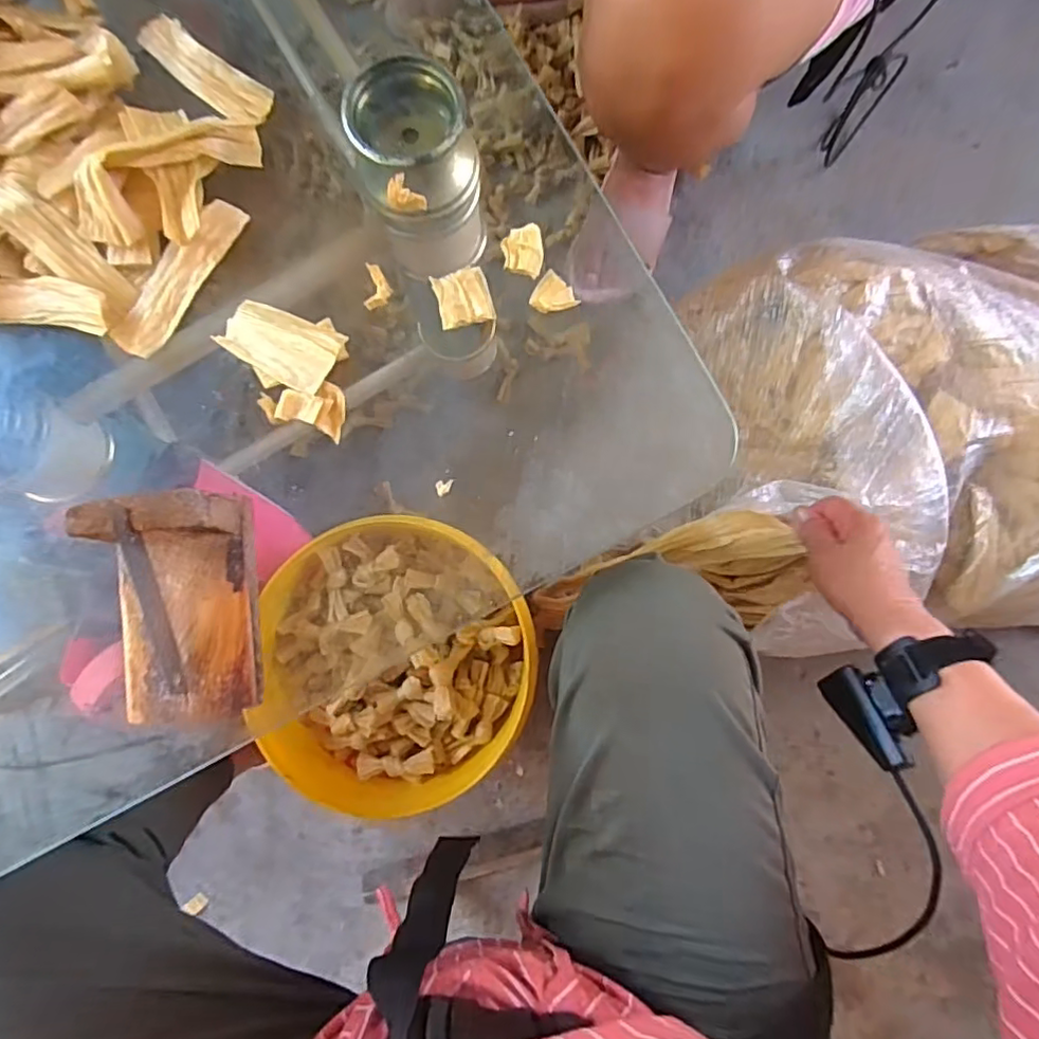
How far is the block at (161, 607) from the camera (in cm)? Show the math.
Endpoints: (164, 490), (165, 726)
Real size: about 11.4 cm
Size in the image = sqrt((165 - 164)^2 + (726 - 490)^2) = 236 px
Focal length: about 630 px
Depth = focal length * real size / size in the image = 630 * 11.4 / 236 = 30.4 cm
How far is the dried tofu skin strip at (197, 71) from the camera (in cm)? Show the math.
Endpoints: (142, 27), (266, 120)
Real size: about 9.0 cm
Size in the image = sqrt((266 - 142)^2 + (120 - 27)^2) = 155 px
Depth = focal length * real size / size in the image = 630 * 9.0 / 155 = 36.6 cm
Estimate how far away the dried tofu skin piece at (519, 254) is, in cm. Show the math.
Endpoints: (533, 223), (533, 279)
Real size: about 3.1 cm
Size in the image = 279 - 223 = 56 px
Depth = focal length * real size / size in the image = 630 * 3.1 / 56 = 34.9 cm
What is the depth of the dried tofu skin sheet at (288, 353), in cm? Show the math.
Endpoints: (237, 308), (325, 380)
Real size: about 6.1 cm
Size in the image = sqrt((325 - 237)^2 + (380 - 308)^2) = 114 px
Depth = focal length * real size / size in the image = 630 * 6.1 / 114 = 33.7 cm
